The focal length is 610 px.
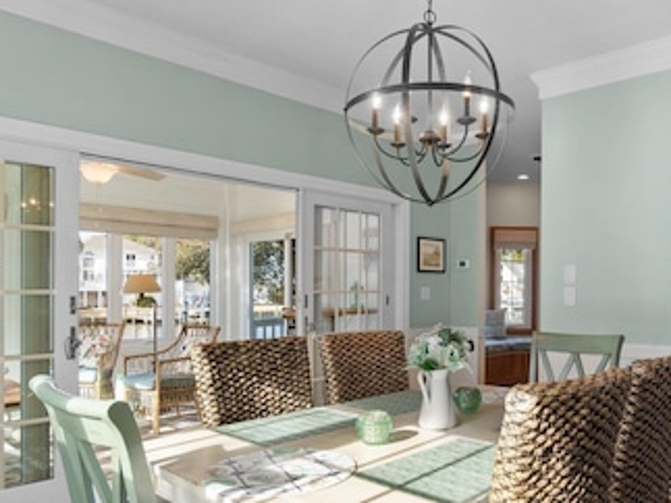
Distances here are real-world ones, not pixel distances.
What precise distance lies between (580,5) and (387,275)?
245 cm

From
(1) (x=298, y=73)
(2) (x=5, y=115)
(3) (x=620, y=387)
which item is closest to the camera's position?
(3) (x=620, y=387)

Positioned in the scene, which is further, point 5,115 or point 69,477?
point 5,115

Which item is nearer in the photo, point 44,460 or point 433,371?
point 433,371

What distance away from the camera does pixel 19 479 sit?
306 centimetres

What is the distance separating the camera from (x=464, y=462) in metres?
1.64

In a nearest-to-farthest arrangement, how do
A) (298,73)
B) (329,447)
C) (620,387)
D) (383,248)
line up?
(620,387)
(329,447)
(298,73)
(383,248)

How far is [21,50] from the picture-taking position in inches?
122

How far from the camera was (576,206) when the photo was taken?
3674mm

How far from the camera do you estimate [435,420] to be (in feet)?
6.52

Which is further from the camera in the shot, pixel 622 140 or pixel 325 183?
pixel 325 183

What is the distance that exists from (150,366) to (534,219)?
15.9ft

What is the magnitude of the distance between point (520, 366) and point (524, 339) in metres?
0.31

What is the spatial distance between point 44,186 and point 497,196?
18.8ft

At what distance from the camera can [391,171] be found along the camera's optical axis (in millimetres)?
4802

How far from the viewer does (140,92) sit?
347 centimetres

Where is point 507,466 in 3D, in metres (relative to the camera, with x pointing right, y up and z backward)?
(0.35, -0.43, -1.16)

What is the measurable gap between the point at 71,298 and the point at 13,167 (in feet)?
2.15

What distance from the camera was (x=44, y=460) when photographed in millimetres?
3144

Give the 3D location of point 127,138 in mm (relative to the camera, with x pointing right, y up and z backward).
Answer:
(-1043, 571, -3407)

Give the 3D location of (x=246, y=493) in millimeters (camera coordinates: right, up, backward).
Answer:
(-203, -573, -1448)

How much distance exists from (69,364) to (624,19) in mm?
3263

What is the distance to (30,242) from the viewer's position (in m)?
3.16
